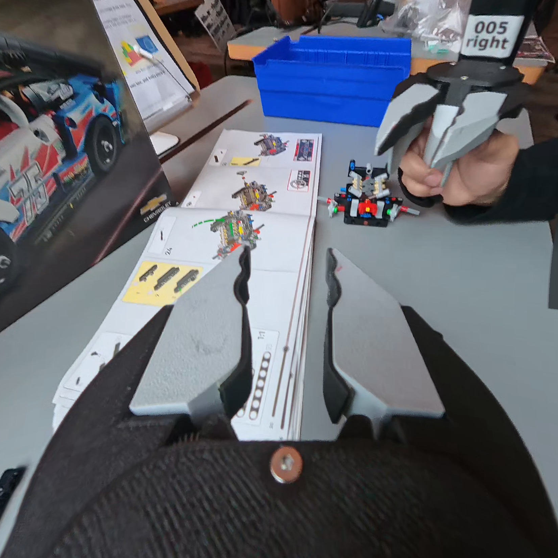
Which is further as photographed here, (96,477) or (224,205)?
(224,205)

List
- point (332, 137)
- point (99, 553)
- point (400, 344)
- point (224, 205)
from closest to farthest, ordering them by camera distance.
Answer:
point (99, 553)
point (400, 344)
point (224, 205)
point (332, 137)

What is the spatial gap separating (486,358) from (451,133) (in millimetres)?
189

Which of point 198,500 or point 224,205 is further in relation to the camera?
point 224,205

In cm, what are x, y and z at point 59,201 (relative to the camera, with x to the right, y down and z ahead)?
(-21.9, -7.8, 28.2)

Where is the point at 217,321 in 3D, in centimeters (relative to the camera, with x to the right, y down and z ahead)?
(-1.9, 1.4, 8.8)

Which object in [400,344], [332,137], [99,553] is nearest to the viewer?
[99,553]

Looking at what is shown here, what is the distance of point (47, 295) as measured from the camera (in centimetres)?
30.5

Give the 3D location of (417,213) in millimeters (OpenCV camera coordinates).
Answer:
(177, -83, 335)

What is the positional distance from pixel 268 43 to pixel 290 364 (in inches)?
33.66

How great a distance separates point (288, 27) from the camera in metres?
0.796

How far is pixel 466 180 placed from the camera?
0.269m

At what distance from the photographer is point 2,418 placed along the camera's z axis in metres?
0.231

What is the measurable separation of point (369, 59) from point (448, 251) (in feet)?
1.787

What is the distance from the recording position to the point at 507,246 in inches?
12.24

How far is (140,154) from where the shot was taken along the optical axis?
32.8cm

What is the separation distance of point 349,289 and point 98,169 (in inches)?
12.57

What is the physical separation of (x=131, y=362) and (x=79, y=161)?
0.297m

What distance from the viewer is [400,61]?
0.580 m

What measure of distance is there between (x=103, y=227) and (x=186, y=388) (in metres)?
0.328

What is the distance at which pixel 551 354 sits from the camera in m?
0.229

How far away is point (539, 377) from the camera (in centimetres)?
21.8
